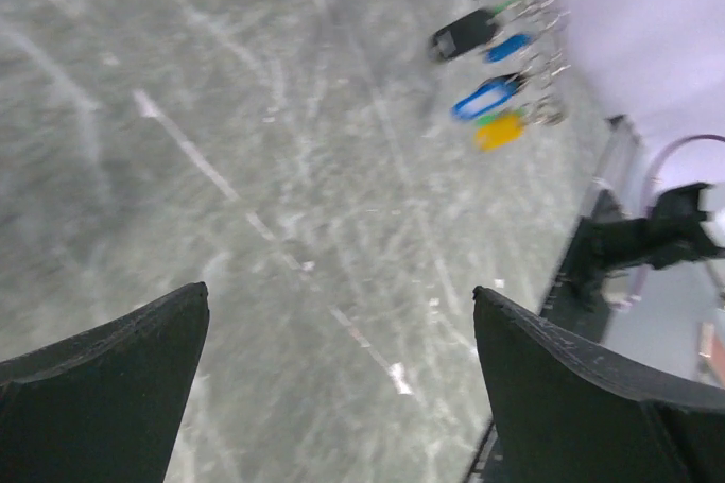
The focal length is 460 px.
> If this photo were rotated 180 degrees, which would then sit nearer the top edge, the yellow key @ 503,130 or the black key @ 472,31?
the yellow key
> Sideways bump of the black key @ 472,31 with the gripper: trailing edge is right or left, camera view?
left
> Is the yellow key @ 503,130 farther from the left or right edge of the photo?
left
